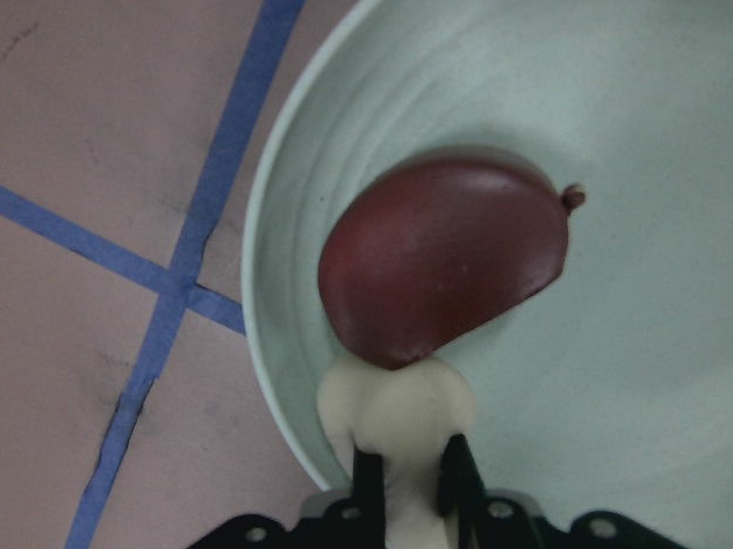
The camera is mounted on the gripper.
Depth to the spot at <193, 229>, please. The distance from the camera to the spot at <193, 229> comes out to 17.0 cm.
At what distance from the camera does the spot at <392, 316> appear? The distance from the camera to the spot at <392, 316> is 12.6 cm.
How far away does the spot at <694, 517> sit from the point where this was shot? The distance between the lens and the spot at <694, 517> is 16.4 cm.
